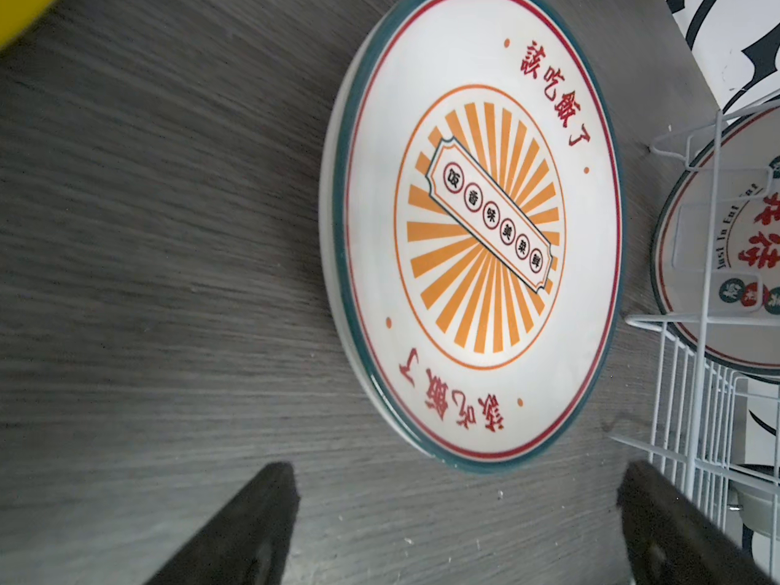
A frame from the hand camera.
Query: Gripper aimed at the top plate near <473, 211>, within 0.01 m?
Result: no
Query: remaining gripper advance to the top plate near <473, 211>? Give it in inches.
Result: about 4.5 in
